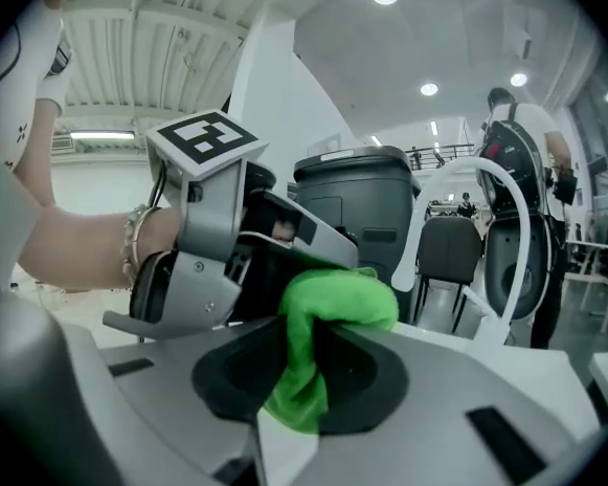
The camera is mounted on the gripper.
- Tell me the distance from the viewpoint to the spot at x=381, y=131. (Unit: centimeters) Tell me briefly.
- Looking through the camera, the spot at x=381, y=131 is about 450.7cm away.
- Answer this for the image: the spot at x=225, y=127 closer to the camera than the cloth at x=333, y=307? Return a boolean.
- false
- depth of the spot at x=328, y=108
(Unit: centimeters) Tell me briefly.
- Measured from the camera, the spot at x=328, y=108 is 221.2cm away.
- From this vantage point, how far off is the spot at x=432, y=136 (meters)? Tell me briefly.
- Measured from the camera, the spot at x=432, y=136 is 3.609m away.
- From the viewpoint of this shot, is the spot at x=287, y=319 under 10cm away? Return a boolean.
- true
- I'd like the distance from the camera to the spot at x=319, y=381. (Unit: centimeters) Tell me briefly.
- Along the camera's viewing axis, the spot at x=319, y=381 is 7.9cm out.
